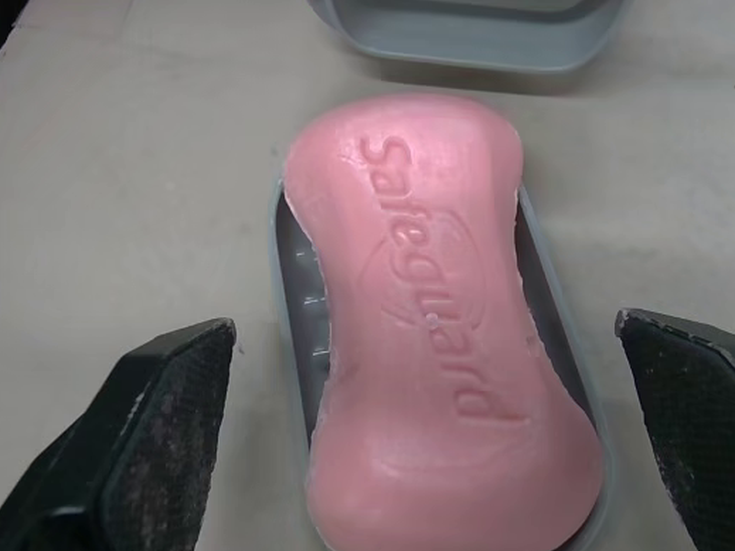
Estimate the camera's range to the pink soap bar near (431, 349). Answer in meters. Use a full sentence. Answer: In camera coordinates, the pink soap bar near (431, 349) has a depth of 0.087 m.
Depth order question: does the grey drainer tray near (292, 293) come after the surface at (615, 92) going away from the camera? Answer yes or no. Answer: No.
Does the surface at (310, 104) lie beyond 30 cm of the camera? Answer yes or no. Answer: No.
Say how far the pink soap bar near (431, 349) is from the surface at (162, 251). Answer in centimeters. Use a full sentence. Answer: The straight-line distance between the pink soap bar near (431, 349) and the surface at (162, 251) is 7.1 cm.
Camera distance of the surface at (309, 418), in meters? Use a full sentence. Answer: Seen from the camera, the surface at (309, 418) lies at a depth of 0.108 m.
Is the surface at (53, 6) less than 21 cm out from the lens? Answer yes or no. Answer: Yes.
